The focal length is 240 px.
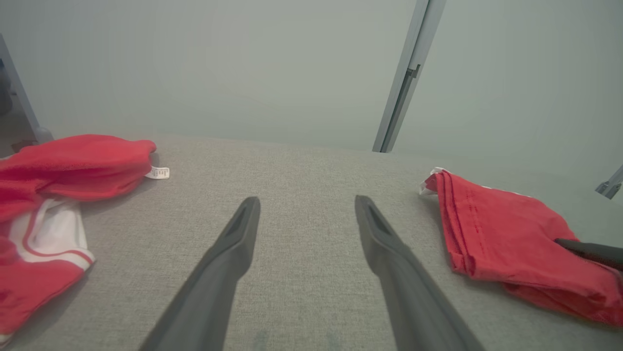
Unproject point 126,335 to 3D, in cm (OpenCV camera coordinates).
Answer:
(-12.1, 9.6, 15.0)

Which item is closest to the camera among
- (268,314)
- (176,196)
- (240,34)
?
(268,314)

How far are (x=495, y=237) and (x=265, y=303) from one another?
0.707 feet

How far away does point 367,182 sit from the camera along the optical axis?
33.3 centimetres

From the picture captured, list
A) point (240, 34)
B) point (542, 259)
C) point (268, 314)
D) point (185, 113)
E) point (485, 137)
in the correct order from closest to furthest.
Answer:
point (268, 314), point (542, 259), point (240, 34), point (185, 113), point (485, 137)

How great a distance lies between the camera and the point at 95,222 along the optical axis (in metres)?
0.218

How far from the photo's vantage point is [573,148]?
796 mm

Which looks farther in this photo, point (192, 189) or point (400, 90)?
point (400, 90)

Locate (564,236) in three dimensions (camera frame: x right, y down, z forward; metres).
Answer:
(0.268, 0.051, 0.241)

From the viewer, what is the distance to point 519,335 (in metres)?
0.181

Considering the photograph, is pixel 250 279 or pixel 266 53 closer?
pixel 250 279

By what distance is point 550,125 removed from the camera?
29.32 inches

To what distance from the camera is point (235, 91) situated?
24.65 inches

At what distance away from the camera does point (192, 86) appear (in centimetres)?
60.9

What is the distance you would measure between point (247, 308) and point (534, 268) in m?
0.231

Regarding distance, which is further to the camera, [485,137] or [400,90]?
[485,137]

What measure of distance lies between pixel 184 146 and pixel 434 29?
64.7cm

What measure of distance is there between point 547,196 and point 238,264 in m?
0.517

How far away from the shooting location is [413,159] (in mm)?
438

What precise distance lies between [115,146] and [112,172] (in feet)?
0.193

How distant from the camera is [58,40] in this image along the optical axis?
0.516 m

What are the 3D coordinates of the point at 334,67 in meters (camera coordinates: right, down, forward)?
(0.059, -0.311, 0.613)

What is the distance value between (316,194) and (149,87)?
23.06 inches
